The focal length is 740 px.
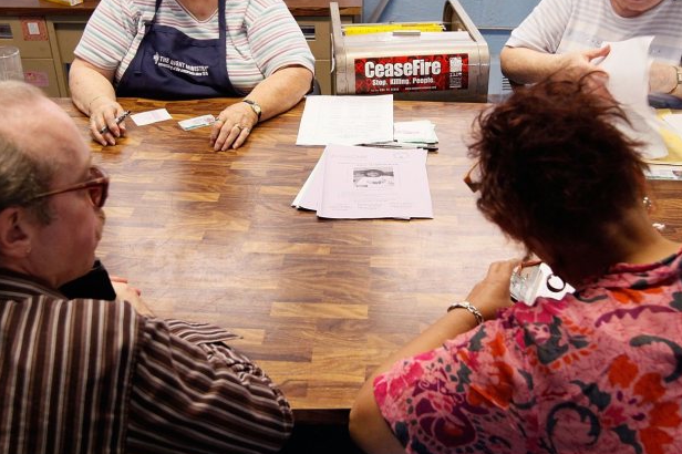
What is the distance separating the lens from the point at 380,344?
1208mm

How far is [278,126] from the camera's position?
1968 millimetres

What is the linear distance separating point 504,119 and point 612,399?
0.35 metres

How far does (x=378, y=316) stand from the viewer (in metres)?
1.27

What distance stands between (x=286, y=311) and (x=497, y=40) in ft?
8.67

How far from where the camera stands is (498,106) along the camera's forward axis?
942mm

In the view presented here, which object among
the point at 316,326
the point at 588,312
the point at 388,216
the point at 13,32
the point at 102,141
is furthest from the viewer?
the point at 13,32

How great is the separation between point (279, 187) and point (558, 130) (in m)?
0.89

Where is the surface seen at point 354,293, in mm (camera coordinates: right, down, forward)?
(25, 119, 1328)

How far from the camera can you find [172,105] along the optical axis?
2.09m

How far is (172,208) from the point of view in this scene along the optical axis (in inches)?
62.4

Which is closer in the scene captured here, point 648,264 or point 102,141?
point 648,264

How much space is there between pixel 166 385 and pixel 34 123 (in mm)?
367

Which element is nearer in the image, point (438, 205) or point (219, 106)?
point (438, 205)

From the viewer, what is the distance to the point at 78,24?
300 cm

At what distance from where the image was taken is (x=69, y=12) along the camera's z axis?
2.95 m

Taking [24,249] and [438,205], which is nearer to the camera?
[24,249]

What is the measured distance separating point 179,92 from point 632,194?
5.23 feet

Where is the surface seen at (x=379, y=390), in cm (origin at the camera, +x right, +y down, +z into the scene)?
(5, 22, 101)

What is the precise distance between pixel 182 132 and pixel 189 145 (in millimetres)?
88

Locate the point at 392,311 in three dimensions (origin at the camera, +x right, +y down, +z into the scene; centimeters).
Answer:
(9, 14, 128)

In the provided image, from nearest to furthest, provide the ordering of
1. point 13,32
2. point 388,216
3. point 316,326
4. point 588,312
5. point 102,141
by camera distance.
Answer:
point 588,312
point 316,326
point 388,216
point 102,141
point 13,32

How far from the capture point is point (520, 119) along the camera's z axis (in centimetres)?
90
